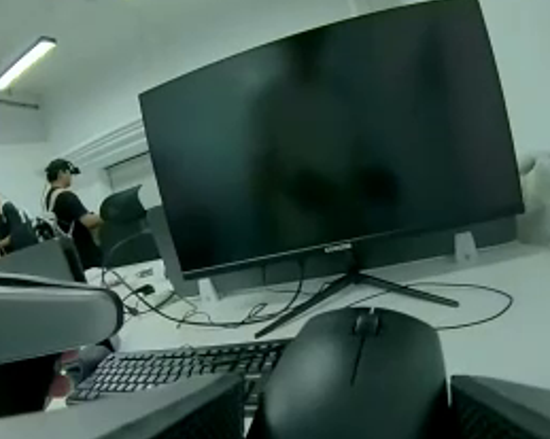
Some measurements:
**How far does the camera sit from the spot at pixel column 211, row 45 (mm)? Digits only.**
3051

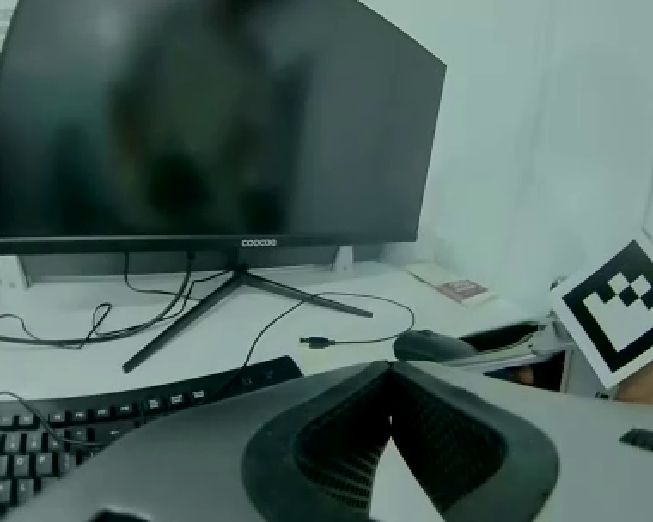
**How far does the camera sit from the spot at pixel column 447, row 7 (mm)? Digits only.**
581

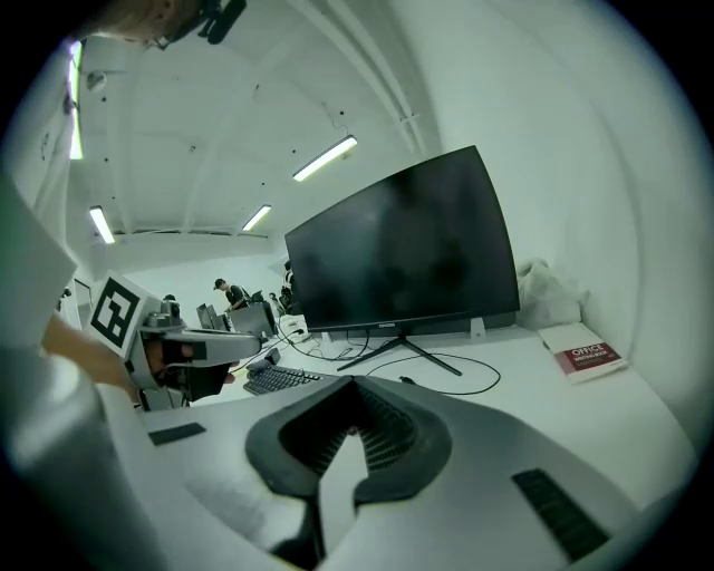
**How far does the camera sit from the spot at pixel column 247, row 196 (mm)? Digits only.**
2965

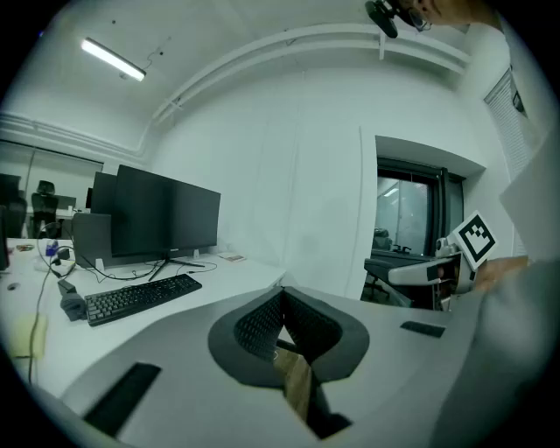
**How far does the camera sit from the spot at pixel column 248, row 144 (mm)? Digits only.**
1126

